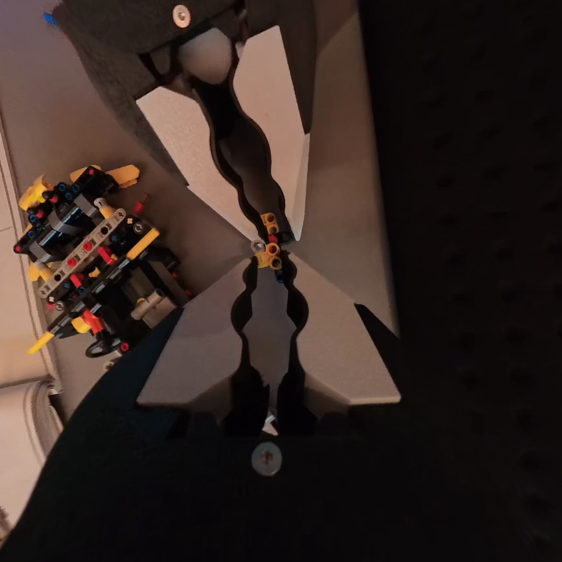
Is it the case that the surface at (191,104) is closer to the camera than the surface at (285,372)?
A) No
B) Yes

B)

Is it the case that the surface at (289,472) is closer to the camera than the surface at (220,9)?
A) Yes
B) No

A)

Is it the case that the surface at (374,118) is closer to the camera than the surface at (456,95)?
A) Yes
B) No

B)

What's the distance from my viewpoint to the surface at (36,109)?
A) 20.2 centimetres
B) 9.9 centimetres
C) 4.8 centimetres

A)

